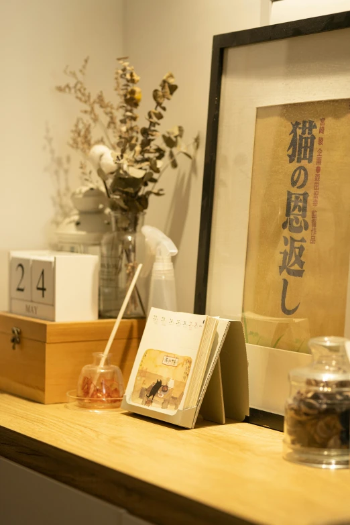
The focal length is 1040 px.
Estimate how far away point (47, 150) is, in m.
1.924
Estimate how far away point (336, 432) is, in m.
1.403
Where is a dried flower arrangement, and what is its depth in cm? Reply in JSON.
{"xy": [125, 137], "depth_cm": 177.9}
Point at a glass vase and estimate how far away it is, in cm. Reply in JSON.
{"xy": [122, 265], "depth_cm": 179.4}
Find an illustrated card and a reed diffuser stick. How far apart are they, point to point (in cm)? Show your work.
Illustrated card: pixel (165, 360), depth ≈ 160.5 cm
Reed diffuser stick: pixel (115, 327), depth ≈ 171.8 cm
Gap in the image plane ≈ 9.4 cm
Depth gap = 171.8 − 160.5 = 11.3 cm
Straight-line distance = √(gap in the image plane² + depth gap²) = √(9.4² + 11.3²) = 14.7 cm
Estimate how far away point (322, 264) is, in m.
1.560
